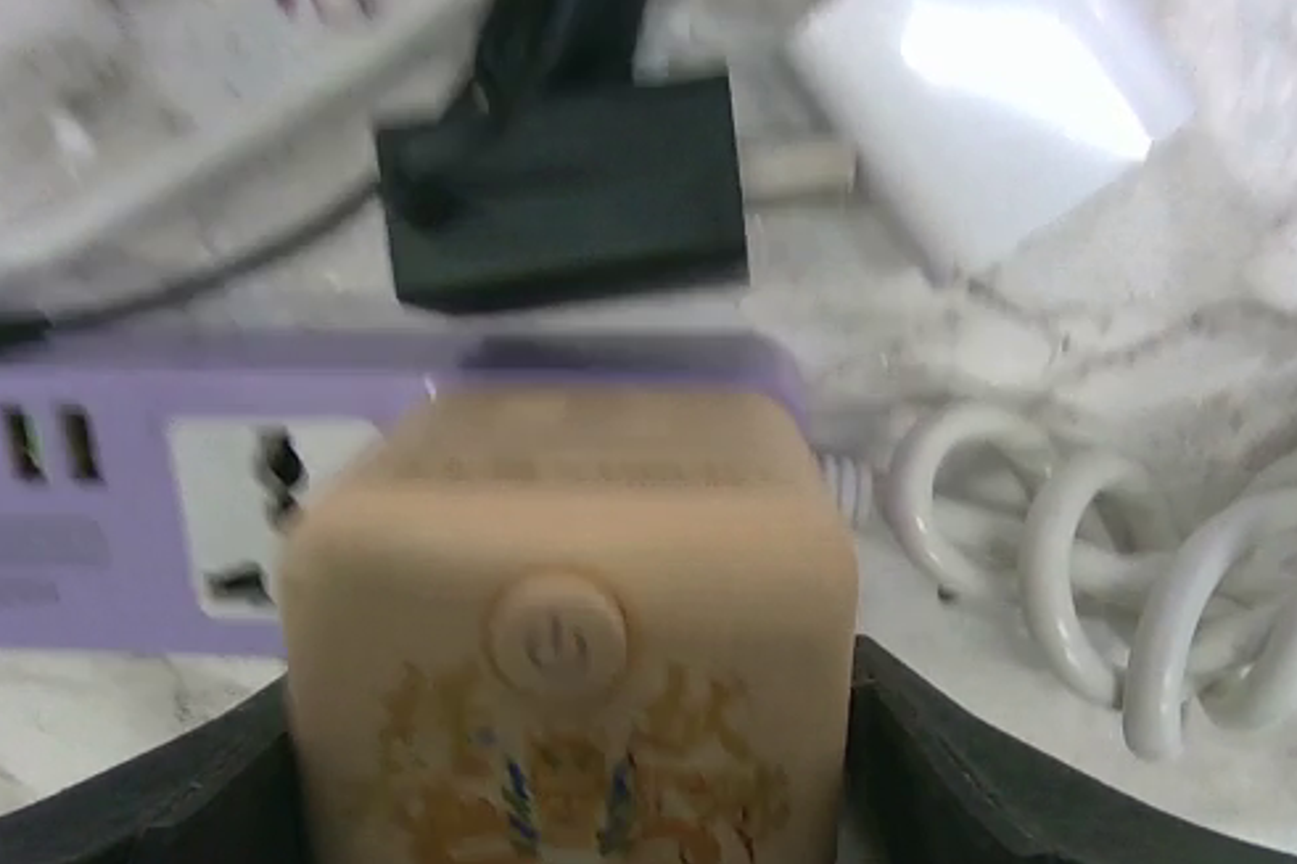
### With a horizontal ruler's zero at the left edge of the photo, which has the larger reading, the white adapter at (997, 77) or the black adapter at (603, 191)?
the white adapter

### If something is placed just right of the black adapter at (603, 191) in the picture, is it on the side of the black adapter at (603, 191) that faces the white adapter at (997, 77)?
yes

